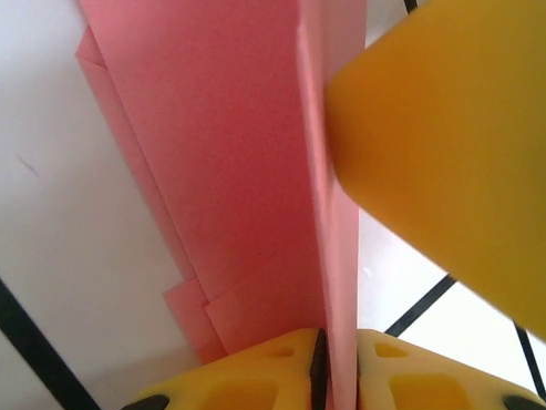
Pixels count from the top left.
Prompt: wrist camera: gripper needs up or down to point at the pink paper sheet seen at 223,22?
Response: It's up.

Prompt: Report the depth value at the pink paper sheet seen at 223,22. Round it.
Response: Close to 8cm.

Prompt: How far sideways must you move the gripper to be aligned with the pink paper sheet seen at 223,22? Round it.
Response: 2cm to the left or so.

